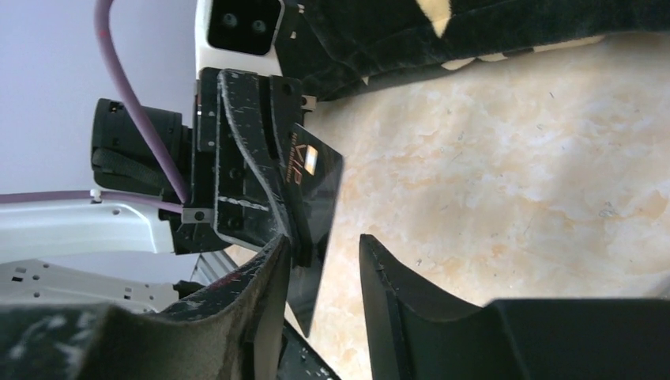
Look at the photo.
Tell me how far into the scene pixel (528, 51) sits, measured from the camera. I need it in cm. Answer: About 34.1 cm.
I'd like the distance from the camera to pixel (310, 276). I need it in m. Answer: About 0.152 m.
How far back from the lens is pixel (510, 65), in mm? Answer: About 353 mm.
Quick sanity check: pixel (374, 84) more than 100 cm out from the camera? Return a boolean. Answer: False
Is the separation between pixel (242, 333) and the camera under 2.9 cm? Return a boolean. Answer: False
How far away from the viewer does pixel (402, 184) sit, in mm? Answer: About 417 mm.
